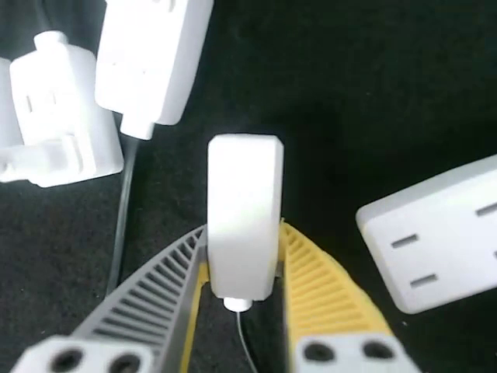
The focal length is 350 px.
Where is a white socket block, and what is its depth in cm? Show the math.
Location: (435, 234)
Edges: (424, 181), (463, 298)
Size in pixels = √((463 - 424)² + (298 - 181)²) = 123 px
Actual size ≈ 3.2 cm
Depth = focal length × actual size / size in pixels = 350 × 3.2 / 123 = 9.1 cm
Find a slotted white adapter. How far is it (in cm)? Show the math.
Location: (58, 116)
Edges: (62, 33), (62, 184)
Size in pixels = 184 - 33 = 151 px
Actual size ≈ 5.3 cm
Depth = focal length × actual size / size in pixels = 350 × 5.3 / 151 = 12.3 cm
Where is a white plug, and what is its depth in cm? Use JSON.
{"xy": [245, 195], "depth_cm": 10.3}
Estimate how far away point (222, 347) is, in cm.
13.1
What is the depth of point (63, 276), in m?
0.150
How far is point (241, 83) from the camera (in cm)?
12.2
